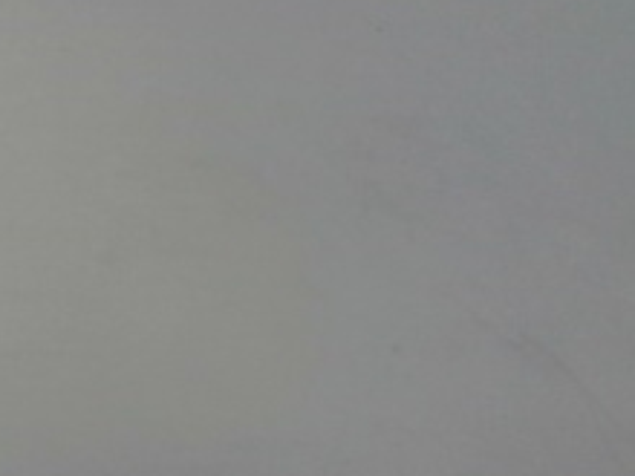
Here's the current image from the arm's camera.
Measured from the camera, the point at <549, 53> is 0.457 m away.
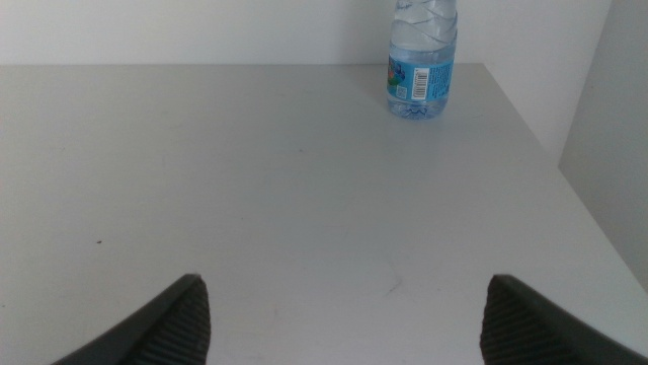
Measured from the camera, the point at <158, 331> is 0.086 m away.
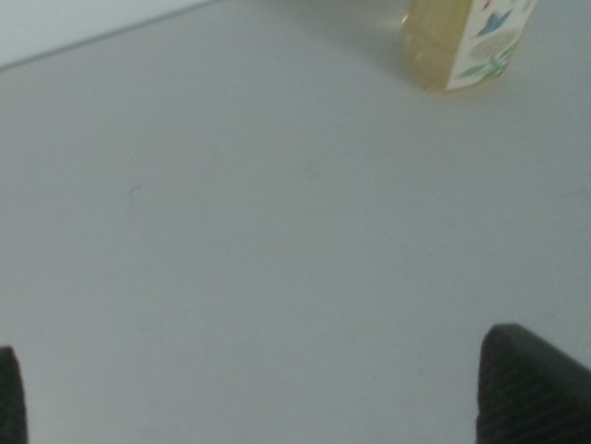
Measured from the camera, the point at <75, 0> is 0.451 m away.
